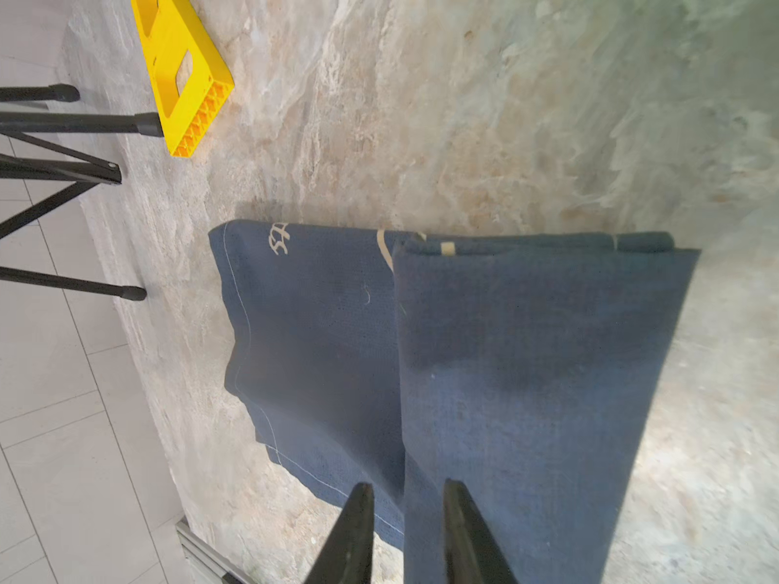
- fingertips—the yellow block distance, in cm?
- 34.5 cm.
